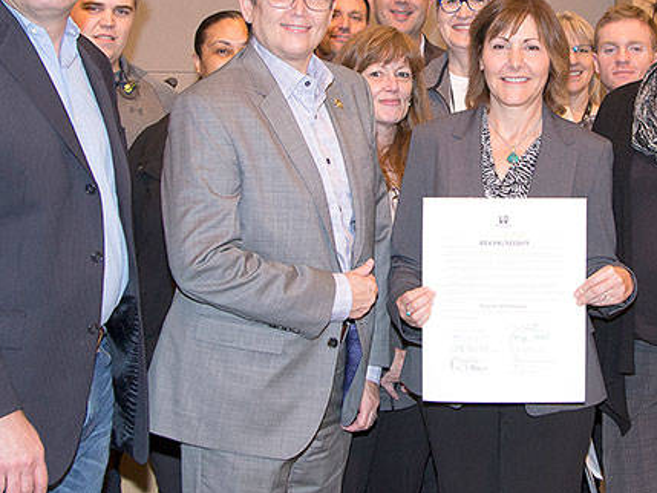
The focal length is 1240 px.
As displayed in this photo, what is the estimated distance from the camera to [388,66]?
10.6 feet

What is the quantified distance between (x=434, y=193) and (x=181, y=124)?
22.9 inches

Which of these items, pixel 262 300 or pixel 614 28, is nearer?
pixel 262 300

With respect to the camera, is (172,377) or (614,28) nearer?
(172,377)

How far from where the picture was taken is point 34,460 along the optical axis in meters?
2.30

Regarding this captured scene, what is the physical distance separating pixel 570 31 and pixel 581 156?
142 centimetres

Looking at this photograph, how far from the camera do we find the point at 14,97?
2285 mm

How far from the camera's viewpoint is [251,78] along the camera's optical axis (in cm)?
259

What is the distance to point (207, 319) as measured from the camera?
8.46 ft

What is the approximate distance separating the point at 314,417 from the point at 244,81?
71cm

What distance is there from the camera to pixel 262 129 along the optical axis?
2.54m

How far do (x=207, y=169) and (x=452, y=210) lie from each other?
53 centimetres

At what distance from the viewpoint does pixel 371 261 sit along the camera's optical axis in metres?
2.72

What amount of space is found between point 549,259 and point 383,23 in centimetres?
153

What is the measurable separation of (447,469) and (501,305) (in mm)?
399

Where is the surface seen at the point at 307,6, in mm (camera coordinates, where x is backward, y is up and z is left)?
(-2589, 500, 42)

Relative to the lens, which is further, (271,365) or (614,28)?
(614,28)

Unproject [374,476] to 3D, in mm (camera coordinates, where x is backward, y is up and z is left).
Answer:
(-3369, -614, -129)

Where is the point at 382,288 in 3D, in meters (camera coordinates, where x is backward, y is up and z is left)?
(-2.87, -0.10, -0.13)

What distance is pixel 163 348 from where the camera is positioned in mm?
2641

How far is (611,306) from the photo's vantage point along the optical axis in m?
2.64
